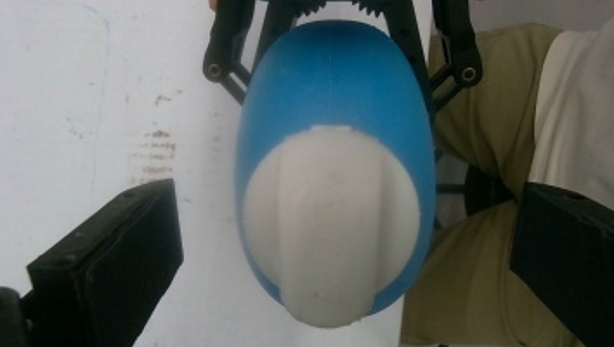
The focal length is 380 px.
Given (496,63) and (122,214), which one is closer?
(122,214)

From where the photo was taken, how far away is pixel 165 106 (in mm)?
357

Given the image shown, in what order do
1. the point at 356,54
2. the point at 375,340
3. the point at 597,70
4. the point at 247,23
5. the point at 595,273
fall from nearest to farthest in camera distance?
1. the point at 595,273
2. the point at 356,54
3. the point at 247,23
4. the point at 375,340
5. the point at 597,70

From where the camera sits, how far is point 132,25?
1.181ft

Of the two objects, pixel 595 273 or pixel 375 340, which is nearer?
pixel 595 273

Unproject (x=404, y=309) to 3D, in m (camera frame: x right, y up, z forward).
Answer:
(0.126, -0.175, 0.484)

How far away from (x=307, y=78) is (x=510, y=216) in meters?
0.479

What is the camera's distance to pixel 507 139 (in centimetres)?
45.7

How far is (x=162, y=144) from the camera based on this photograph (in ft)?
1.169

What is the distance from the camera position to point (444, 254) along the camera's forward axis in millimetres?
496

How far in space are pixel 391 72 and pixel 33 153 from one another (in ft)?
1.282

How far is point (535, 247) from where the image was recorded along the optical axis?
8.5cm

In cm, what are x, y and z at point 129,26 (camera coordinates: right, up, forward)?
(-17.1, 14.1, 36.0)

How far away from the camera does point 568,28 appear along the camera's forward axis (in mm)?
945

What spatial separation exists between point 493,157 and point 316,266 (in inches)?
18.90

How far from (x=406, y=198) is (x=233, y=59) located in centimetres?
10.2

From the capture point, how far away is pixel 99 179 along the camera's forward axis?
1.179ft

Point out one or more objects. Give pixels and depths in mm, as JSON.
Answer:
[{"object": "blue shoulder", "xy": [333, 110], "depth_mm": 86}, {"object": "cap", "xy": [330, 222], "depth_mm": 69}]
